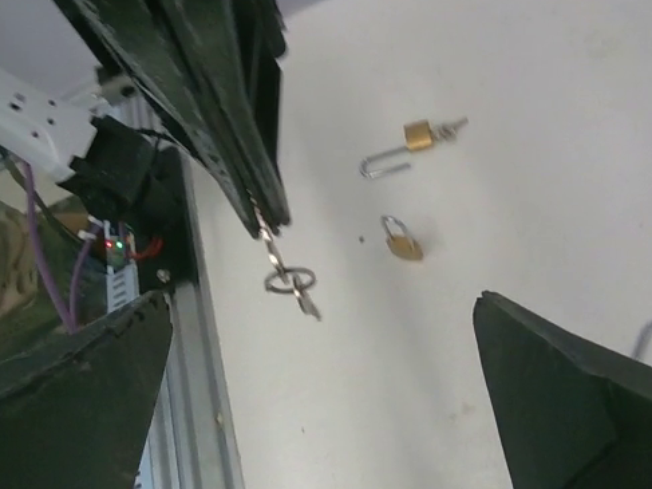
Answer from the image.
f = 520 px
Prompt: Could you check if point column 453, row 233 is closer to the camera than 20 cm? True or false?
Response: false

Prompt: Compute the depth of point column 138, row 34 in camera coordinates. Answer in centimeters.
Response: It's roughly 15.2 cm from the lens.

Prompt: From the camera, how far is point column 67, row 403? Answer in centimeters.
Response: About 8.9 cm from the camera.

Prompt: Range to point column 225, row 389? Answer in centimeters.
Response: About 49.8 cm.

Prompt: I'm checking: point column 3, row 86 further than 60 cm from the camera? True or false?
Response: false

